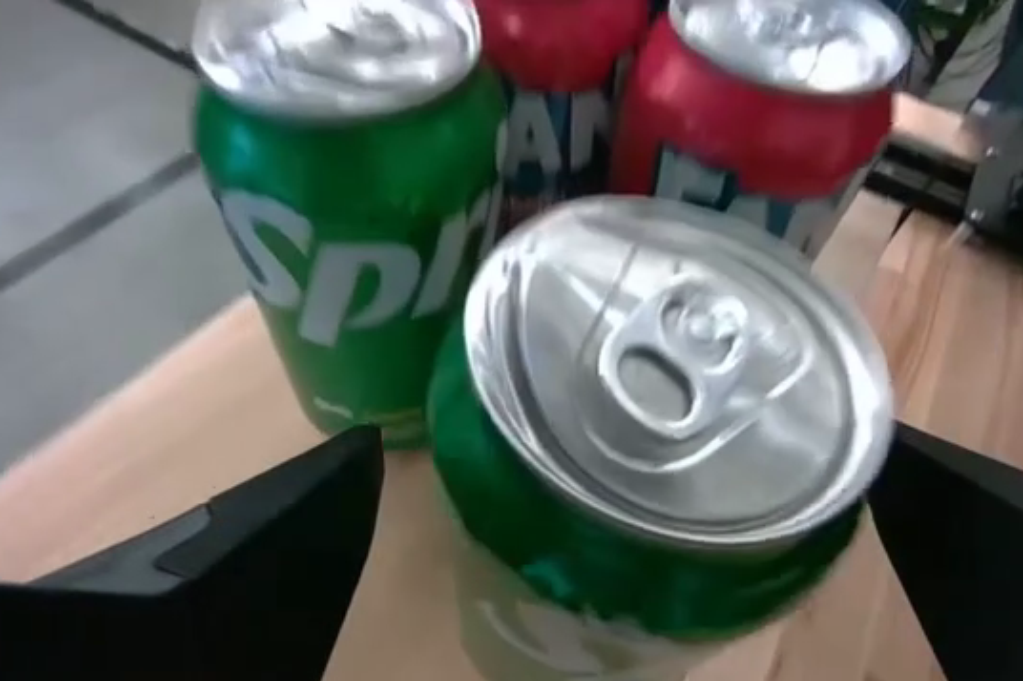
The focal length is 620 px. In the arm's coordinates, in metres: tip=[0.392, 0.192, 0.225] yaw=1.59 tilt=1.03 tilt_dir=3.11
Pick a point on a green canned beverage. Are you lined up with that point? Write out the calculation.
Green canned beverage: pixel (657, 430)
Spot straight below the gripper: (613, 456)
Offset right in the picture ≈ 0.001 m
Offset up in the picture ≈ -0.013 m (as if seen from straight overhead; perspective puts the point's pixel above the landing spot)
Picture right, in the arm's axes = (cos(yaw), sin(yaw)) = (cos(1.59), sin(1.59)) = (-0.019, 1.000)
Picture up, in the arm's axes = (-sin(yaw), cos(yaw)) = (-1.000, -0.019)
Move = offset right * picture right + offset up * picture up = 0.001 * (-0.019, 1.000) + (-0.013) * (-1.000, -0.019) = (0.013, 0.001) m
New position = tip + move = (0.392, 0.192) + (0.013, 0.001) = (0.405, 0.193) m
Distance to move = sqrt(0.013^2 + 0.001^2) = 0.013 m
Lined up (within 0.02 m)? 0.013 < 0.02, so yes
